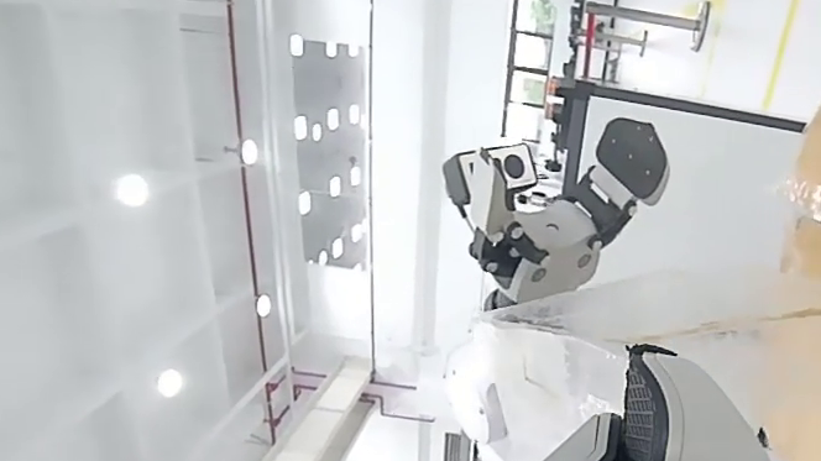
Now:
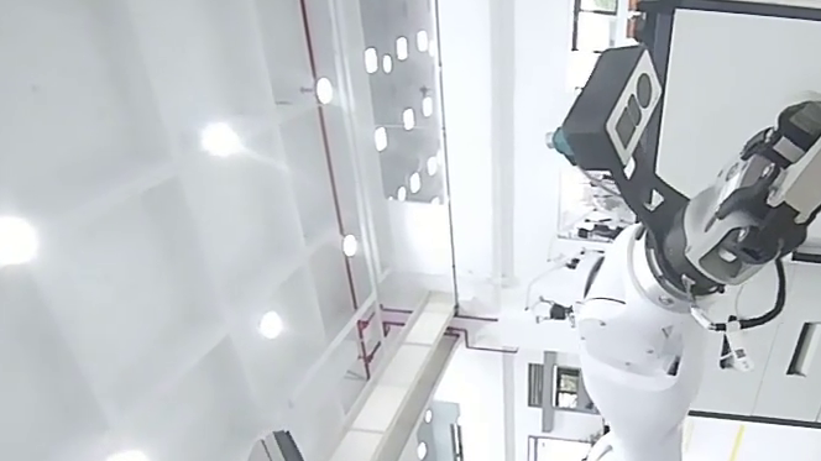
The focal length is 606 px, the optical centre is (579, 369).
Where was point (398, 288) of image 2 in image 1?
[313, 351]
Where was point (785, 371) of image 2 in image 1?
hidden
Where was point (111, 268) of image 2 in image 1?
out of view
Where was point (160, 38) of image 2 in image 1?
[79, 86]
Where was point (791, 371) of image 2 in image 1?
hidden
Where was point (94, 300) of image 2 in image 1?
out of view
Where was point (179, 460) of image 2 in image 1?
out of view
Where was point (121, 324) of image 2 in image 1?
out of view
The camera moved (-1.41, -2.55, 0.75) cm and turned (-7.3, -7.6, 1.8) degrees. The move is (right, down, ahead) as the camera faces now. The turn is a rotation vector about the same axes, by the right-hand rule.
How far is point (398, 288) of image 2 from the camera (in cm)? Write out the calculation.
Same point in image 1: (313, 351)
Lens distortion: small
With the camera's turn undone = (313, 351) rotated by (7.3, 7.6, -1.8) degrees = (400, 283)
Shift in y = 283 - 288 = -5 px, too small to triangulate
Depth by eye: about 619.3 cm
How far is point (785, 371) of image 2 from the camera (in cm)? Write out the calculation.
Same point in image 1: hidden, so can't triangulate
Depth by eye: about 106.5 cm
